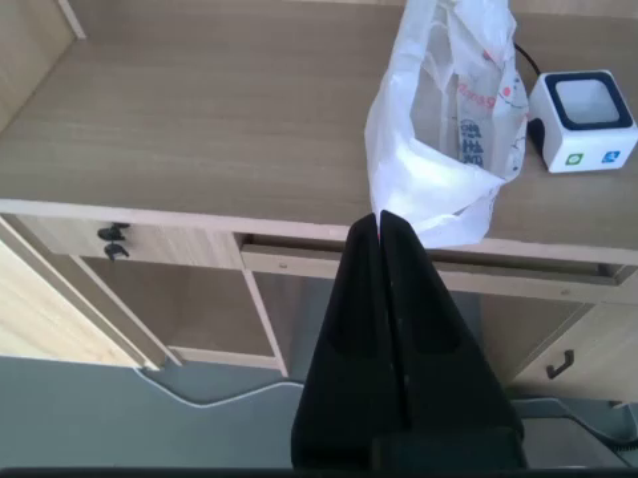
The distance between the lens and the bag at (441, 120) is 572 mm.
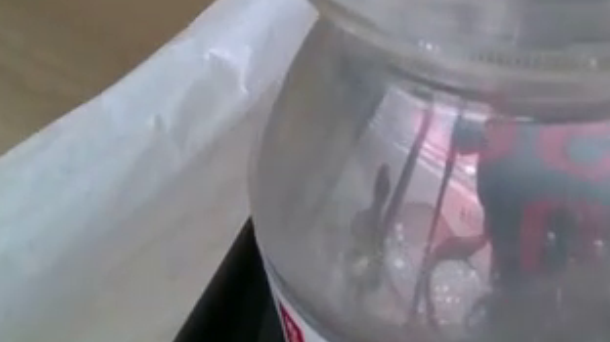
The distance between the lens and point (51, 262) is 280 mm.
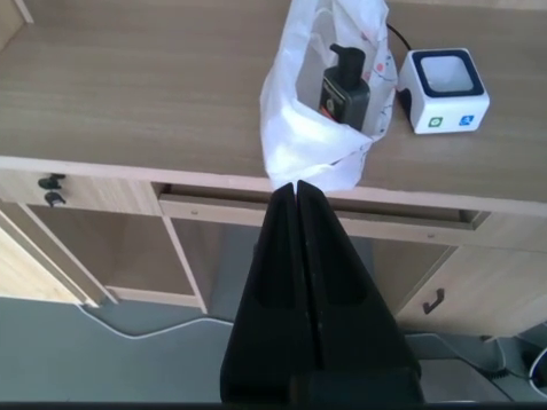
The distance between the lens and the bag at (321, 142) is 423 mm.
